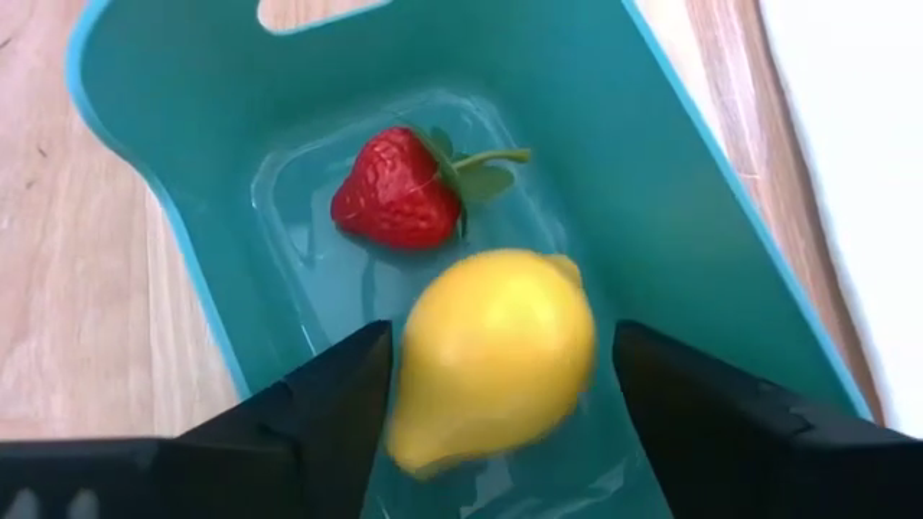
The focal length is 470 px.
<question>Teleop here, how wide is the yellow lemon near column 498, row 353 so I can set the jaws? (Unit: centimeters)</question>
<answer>Maybe 4.5 centimeters.</answer>
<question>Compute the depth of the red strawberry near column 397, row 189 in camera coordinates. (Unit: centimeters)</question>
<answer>11.5 centimeters.</answer>
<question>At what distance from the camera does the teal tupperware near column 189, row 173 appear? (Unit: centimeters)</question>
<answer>Estimated at 10.3 centimeters.</answer>
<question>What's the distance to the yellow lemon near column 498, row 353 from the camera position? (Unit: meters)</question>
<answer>I'd estimate 0.093 meters.</answer>
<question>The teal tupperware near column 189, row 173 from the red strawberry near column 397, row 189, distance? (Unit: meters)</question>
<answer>About 0.046 meters, straight-line.</answer>
